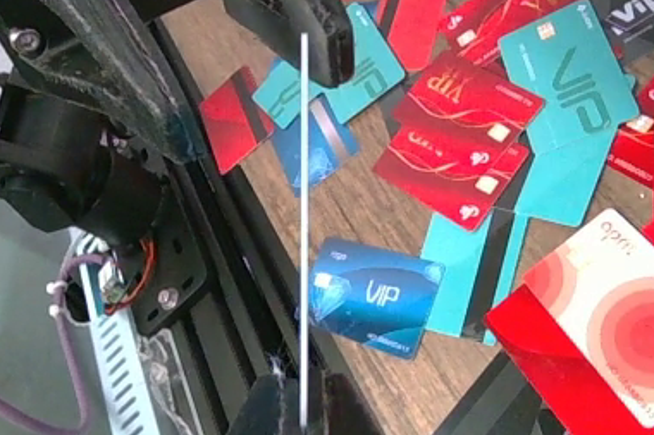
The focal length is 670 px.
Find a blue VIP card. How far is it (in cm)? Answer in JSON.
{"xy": [372, 294], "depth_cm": 37.6}
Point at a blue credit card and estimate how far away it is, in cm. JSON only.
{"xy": [560, 57], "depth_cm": 36.8}
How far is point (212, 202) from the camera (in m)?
0.50
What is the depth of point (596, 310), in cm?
29.9
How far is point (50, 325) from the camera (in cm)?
54.6
